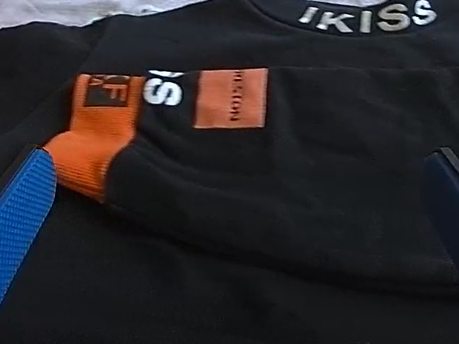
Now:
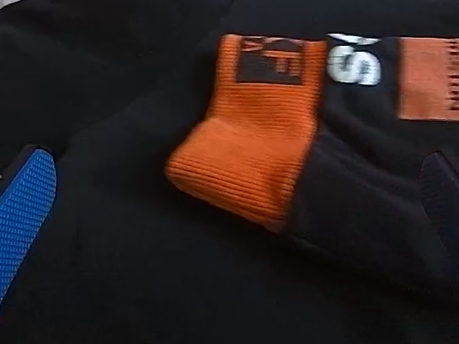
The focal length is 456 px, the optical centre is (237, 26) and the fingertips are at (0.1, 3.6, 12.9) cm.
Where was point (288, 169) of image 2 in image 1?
[106, 161]
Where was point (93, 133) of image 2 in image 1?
out of view
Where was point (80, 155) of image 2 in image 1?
out of view
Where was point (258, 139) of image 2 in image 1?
[93, 143]
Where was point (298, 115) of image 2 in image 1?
[122, 127]
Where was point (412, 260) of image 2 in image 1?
[181, 217]
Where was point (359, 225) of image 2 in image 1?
[147, 194]
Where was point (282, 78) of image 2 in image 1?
[114, 103]
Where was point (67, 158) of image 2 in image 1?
out of view
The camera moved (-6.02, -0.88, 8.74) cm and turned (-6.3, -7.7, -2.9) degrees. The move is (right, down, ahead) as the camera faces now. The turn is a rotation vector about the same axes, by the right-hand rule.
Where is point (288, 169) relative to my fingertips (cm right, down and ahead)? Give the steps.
In image 1: (106, 161)
Lens distortion: too large to triangulate
Depth ≈ 15.8 cm
Right of the camera = (x - centre x) · depth / focal length = (288 - 237) · 15.8 / 456 = 1.8 cm
Down from the camera = (y - centre y) · depth / focal length = (169 - 26) · 15.8 / 456 = 5.0 cm
Offset = (right, down, depth) - fingertips = (1.8, 5.0, 15.8) - (0.1, 3.6, 12.9) = (1.7, 1.4, 2.9) cm
Between the fingers? no
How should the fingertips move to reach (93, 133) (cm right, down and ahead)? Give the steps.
In image 1: out of view, so can't triangulate
Depth ≈ 19.5 cm
Right of the camera ≈ -6.5 cm
Down from the camera ≈ 4.8 cm
Offset = (right, down, depth) - fingertips = (-6.5, 4.8, 19.5) - (0.1, 3.6, 12.9) = (-6.6, 1.2, 6.6) cm
Between the fingers? no
